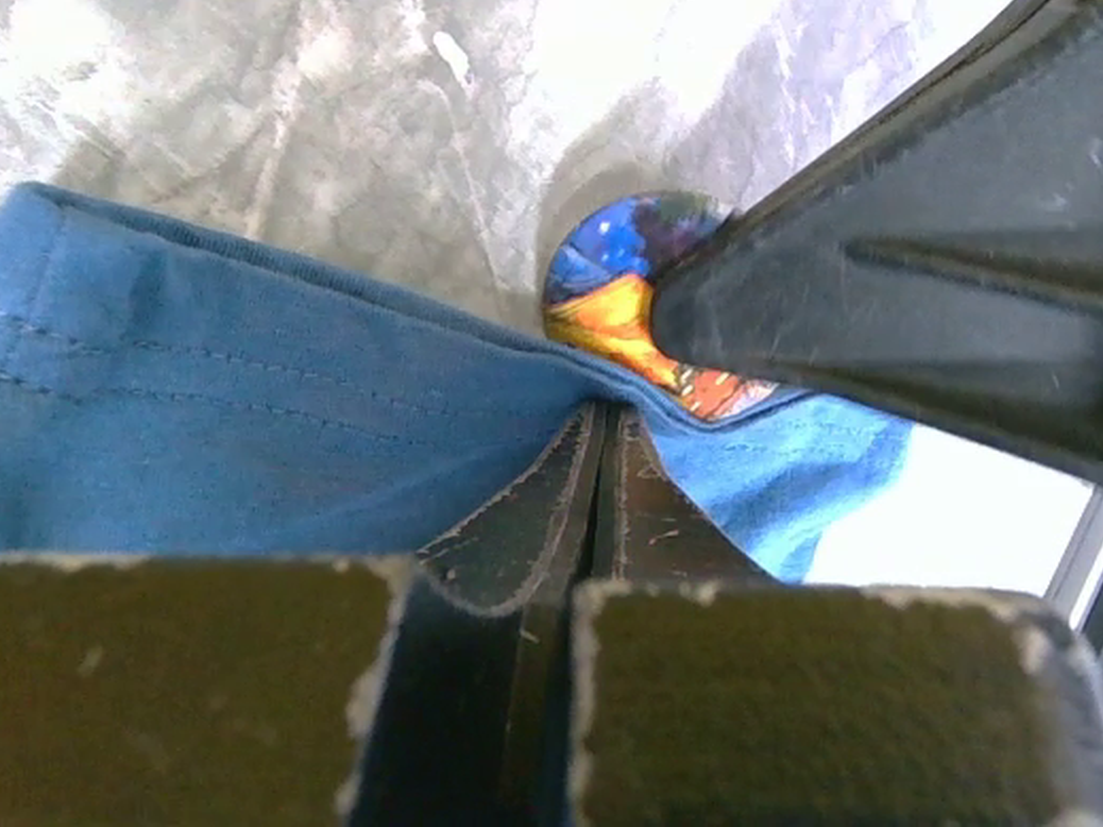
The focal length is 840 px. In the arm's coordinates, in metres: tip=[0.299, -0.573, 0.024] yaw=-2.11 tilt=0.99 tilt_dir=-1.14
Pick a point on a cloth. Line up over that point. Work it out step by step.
Cloth: at (183, 390)
Going straight down, the gripper lands at: (589, 415)
Error right in the picture ≈ -0.067 m
Error up in the picture ≈ 0.013 m
Picture right, in the arm's axes = (cos(yaw), sin(yaw)) = (cos(-2.11), sin(-2.11)) = (-0.513, -0.858)
Picture up, in the arm's axes = (-sin(yaw), cos(yaw)) = (0.858, -0.513)
Move = error right * picture right + error up * picture up = -0.067 * (-0.513, -0.858) + 0.013 * (0.858, -0.513) = (0.046, 0.051) m
New position = tip + move = (0.299, -0.573) + (0.046, 0.051) = (0.345, -0.522) m
Distance to move = sqrt(0.046^2 + 0.051^2) = 0.069 m
Lined up to begin with (within 0.02 m)? 0.069 >= 0.02, so no
